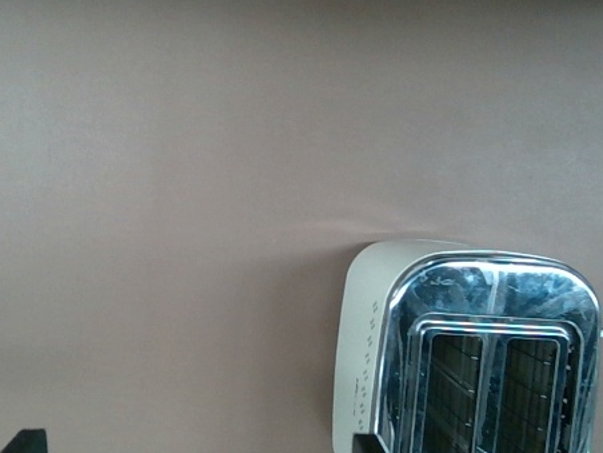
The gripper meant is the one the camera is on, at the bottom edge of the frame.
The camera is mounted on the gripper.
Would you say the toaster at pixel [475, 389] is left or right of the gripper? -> Right, as far as I can tell.
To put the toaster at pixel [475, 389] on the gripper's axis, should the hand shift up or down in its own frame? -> It's down in the gripper's frame.
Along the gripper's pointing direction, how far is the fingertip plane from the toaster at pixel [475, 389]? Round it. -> About 19 centimeters.
